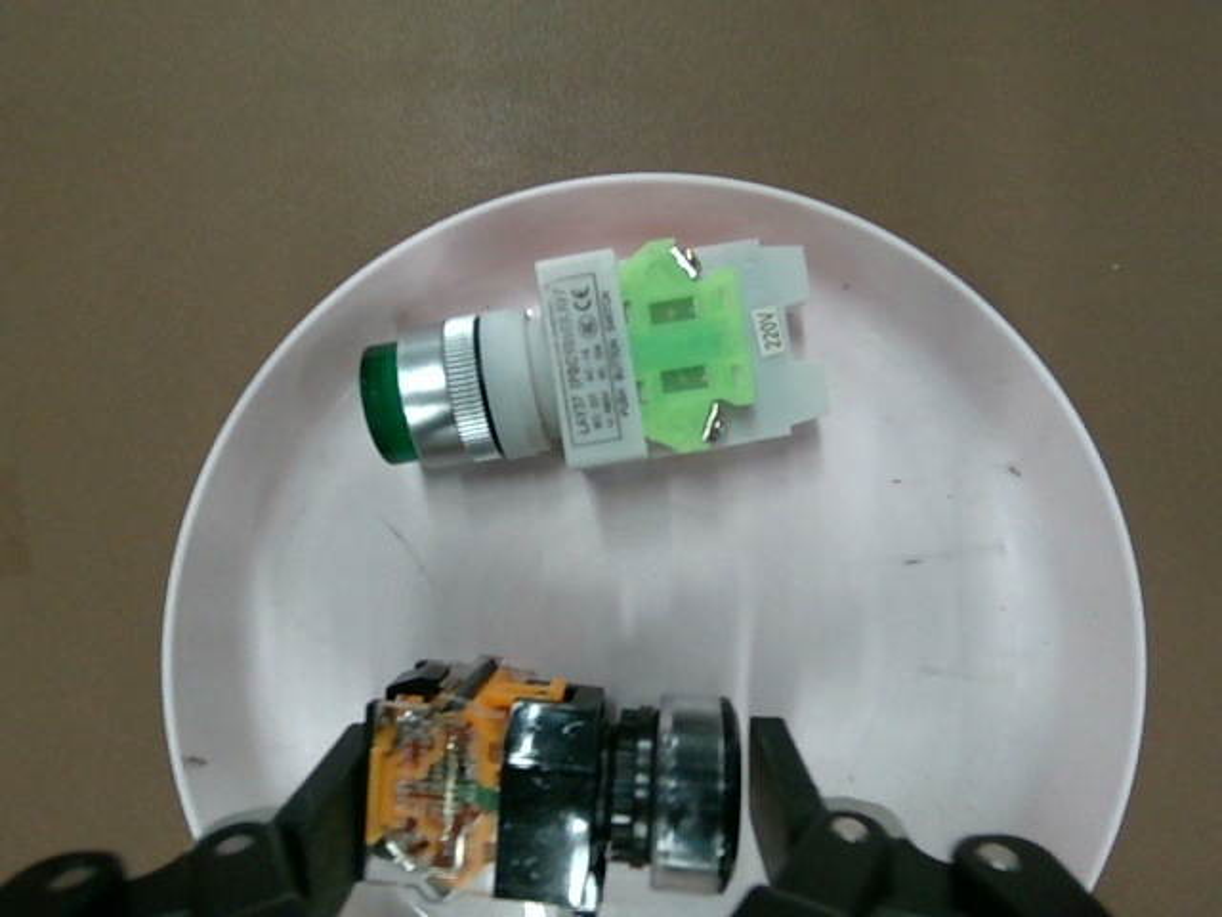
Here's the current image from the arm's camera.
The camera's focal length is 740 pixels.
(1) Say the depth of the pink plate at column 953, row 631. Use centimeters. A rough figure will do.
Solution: I'd estimate 15cm.
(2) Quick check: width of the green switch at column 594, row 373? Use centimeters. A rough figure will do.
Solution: 4cm wide.
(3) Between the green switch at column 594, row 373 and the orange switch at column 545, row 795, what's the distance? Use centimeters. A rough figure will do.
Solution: They're about 7cm apart.
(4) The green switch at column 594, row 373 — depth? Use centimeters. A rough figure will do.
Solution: Estimated at 13cm.
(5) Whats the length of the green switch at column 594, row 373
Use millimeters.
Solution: That's around 77mm.
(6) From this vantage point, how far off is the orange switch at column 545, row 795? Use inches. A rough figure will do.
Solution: The camera is 5in from the orange switch at column 545, row 795.
